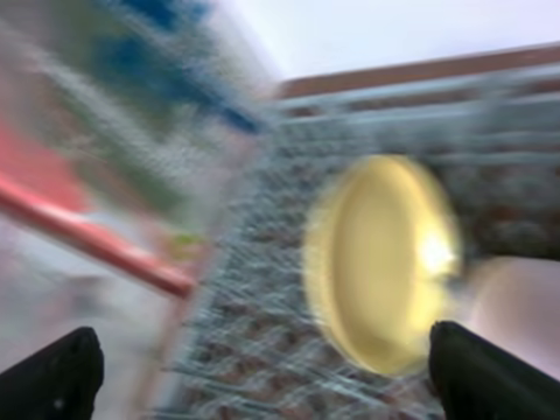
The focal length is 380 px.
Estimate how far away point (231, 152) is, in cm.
65.4
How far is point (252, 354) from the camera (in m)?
0.46
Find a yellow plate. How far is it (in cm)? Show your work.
Location: (382, 260)
Endpoints: (355, 363), (405, 157)
Span in the image = √((405 − 355)² + (363 − 157)²) = 212 px
Physical span ≈ 18.2 cm
Distance from the camera = focal length × physical span / span in the image = 380 × 18.2 / 212 = 32.6 cm
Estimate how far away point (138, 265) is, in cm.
54.9
